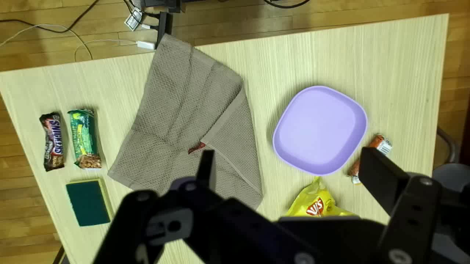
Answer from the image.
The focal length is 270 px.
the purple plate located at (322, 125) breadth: 17.8 cm.
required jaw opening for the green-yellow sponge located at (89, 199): 7.9 cm.
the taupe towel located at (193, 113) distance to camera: 56.6 cm.
